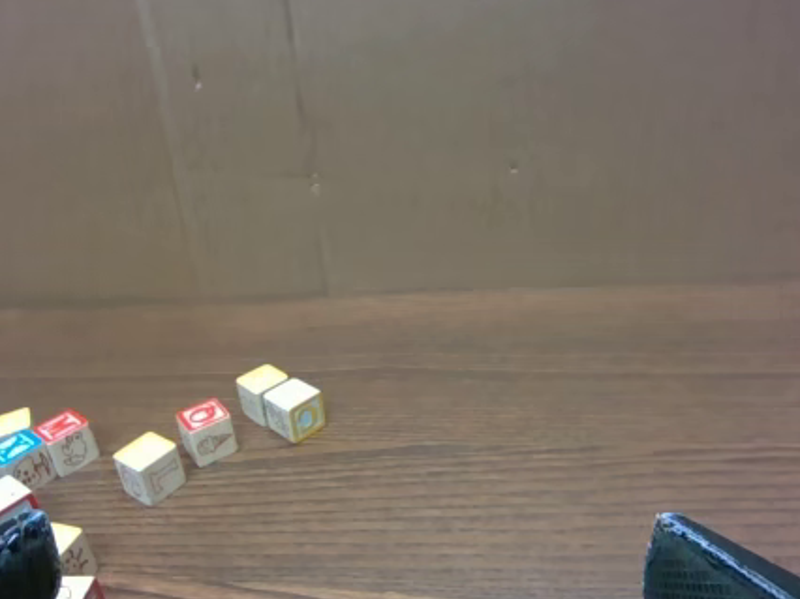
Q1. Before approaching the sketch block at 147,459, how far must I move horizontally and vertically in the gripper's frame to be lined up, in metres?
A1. Move 0.128 metres to the left and 0.166 metres down.

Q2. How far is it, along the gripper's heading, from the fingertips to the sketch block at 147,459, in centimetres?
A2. 23.9 centimetres along the approach axis.

